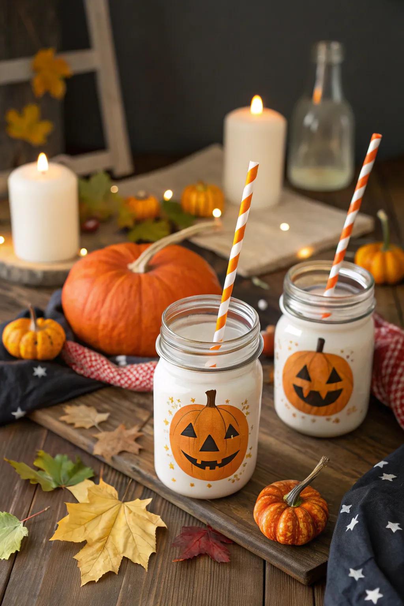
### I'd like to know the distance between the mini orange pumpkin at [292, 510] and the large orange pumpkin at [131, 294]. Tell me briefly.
~270 mm

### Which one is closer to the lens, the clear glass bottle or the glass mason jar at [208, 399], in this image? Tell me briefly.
The glass mason jar sits closer.

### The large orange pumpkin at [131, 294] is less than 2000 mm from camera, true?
yes

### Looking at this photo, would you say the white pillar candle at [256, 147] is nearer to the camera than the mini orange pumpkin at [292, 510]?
no

